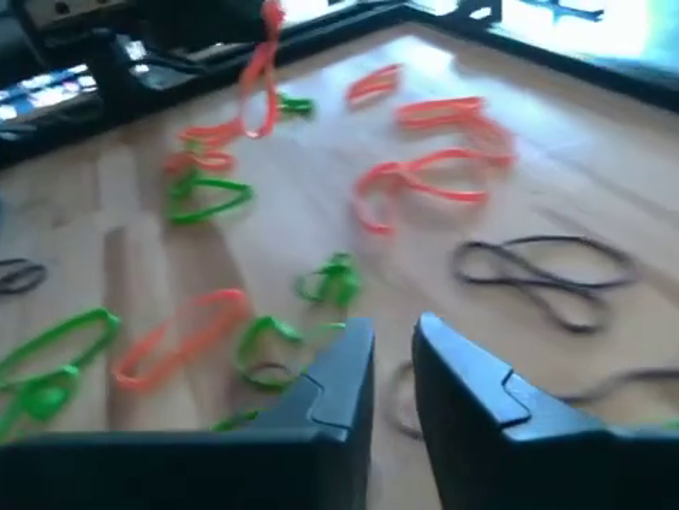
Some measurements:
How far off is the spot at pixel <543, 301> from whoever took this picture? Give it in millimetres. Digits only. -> 225
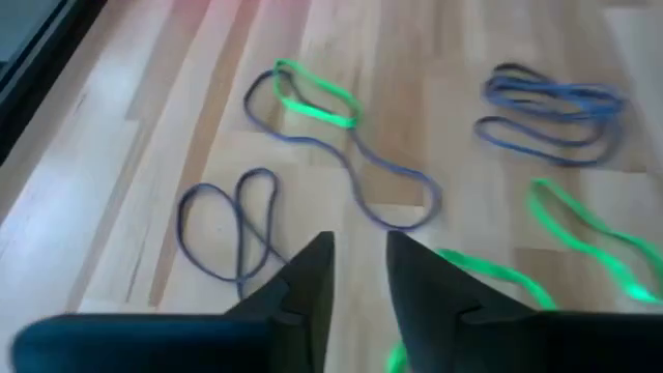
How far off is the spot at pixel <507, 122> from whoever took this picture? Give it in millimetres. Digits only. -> 207
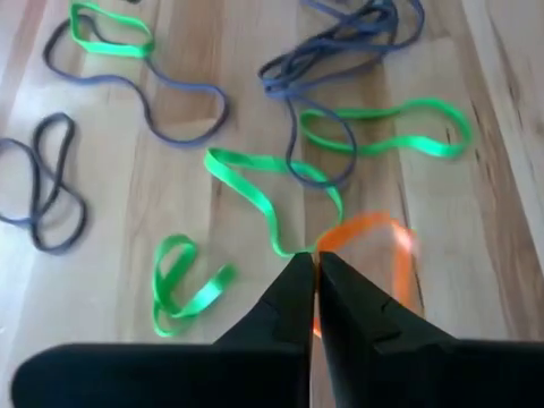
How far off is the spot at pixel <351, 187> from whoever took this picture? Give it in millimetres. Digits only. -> 161
